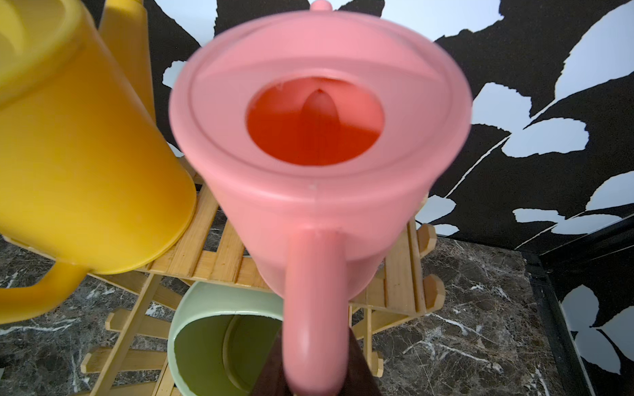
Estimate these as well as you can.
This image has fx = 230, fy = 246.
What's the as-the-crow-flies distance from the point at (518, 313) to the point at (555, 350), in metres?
0.083 m

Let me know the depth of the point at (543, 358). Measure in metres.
0.399 m

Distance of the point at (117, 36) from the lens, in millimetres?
141 mm

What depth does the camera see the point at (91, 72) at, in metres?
0.093 m

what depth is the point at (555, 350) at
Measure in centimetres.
42.3 cm

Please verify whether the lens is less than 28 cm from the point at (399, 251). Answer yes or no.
Yes

